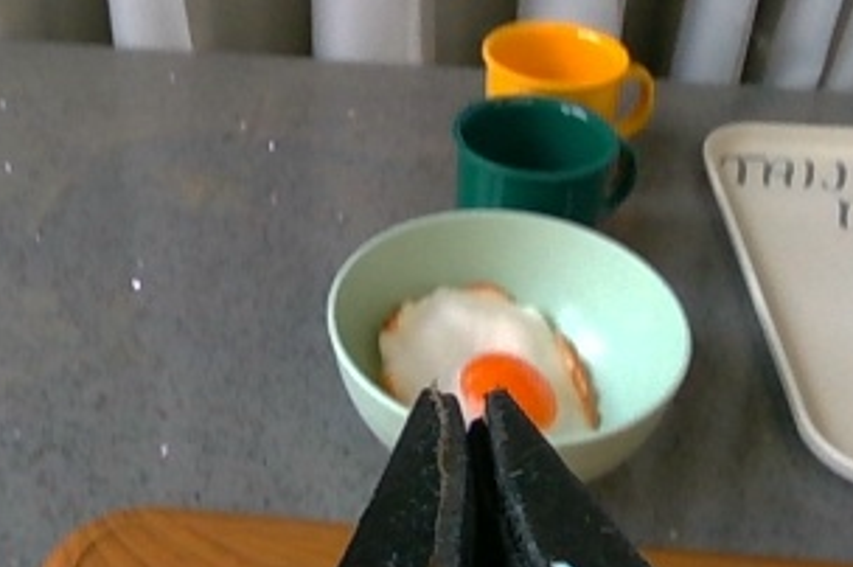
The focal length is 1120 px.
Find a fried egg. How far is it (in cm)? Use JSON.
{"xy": [461, 341], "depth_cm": 43.9}
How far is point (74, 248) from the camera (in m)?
0.538
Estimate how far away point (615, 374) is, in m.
0.436
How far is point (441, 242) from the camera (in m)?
0.463
